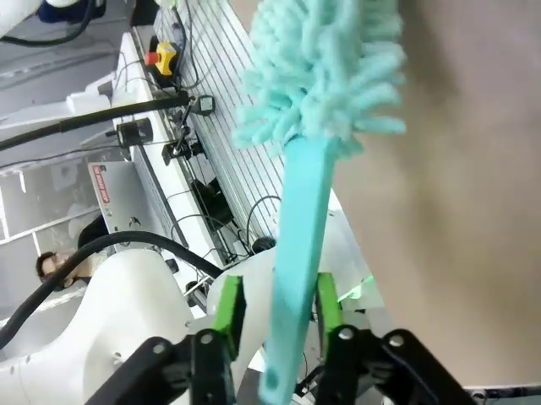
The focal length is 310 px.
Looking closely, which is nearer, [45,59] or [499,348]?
[499,348]

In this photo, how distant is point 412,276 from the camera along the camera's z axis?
0.910ft

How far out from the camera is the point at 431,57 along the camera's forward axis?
0.197 metres

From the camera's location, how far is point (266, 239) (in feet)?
2.431

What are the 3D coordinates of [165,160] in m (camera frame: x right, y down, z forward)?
(-0.301, -0.138, 0.834)

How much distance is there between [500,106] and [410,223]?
5.30 inches

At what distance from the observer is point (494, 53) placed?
0.156 m

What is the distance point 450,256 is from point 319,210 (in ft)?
0.605

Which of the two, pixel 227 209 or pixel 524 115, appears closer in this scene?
pixel 524 115

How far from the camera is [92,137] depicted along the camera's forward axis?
114.25 inches

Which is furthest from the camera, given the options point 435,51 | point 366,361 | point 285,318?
point 435,51

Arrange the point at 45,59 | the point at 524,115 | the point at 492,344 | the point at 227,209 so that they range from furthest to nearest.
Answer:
the point at 45,59
the point at 227,209
the point at 492,344
the point at 524,115

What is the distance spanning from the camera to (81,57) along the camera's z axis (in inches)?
118.07

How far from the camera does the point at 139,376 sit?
0.281 ft

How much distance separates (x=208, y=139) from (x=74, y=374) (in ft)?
2.232

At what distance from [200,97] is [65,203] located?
2980mm

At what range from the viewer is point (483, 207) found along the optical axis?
20.2 centimetres

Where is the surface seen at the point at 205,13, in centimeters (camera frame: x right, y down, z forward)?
(-16.3, -49.4, 65.0)

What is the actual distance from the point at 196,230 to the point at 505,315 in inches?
28.61

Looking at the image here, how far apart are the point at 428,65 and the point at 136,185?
1070mm

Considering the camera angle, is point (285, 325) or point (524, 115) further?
point (524, 115)

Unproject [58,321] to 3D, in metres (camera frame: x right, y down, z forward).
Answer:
(-2.265, 1.206, 2.566)

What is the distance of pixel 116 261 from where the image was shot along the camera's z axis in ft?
1.049
